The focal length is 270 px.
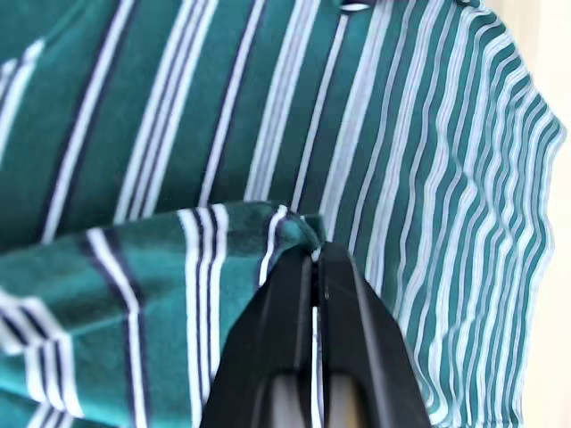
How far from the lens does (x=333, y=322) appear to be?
6.0 cm

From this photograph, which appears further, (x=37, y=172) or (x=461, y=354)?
(x=461, y=354)

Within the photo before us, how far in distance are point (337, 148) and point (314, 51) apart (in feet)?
0.165

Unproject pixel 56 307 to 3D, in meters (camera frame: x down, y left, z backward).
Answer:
(0.027, 0.081, -0.093)

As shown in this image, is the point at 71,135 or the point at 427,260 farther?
the point at 427,260

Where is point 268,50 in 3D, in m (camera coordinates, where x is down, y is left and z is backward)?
(-0.085, 0.011, -0.129)

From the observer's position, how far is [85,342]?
0.326ft

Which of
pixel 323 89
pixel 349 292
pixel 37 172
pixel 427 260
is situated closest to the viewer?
pixel 349 292

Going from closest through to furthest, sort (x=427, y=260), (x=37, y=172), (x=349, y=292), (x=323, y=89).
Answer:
(x=349, y=292) → (x=37, y=172) → (x=323, y=89) → (x=427, y=260)

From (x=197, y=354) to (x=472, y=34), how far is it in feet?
0.928

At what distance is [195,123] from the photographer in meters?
0.115

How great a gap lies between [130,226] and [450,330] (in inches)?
8.87

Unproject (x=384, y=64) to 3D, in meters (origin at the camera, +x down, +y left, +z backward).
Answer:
(-0.100, -0.056, -0.165)

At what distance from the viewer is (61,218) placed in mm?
98

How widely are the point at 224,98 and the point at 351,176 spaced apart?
0.079m

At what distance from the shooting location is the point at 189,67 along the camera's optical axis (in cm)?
11.4

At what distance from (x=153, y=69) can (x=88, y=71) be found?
22 millimetres

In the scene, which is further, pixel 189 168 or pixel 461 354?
pixel 461 354

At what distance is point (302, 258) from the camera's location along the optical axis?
80 millimetres

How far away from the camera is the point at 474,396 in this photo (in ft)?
0.809

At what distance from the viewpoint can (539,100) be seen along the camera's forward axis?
0.249 m

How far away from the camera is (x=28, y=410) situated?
0.094 m

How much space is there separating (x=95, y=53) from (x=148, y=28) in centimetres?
2.2
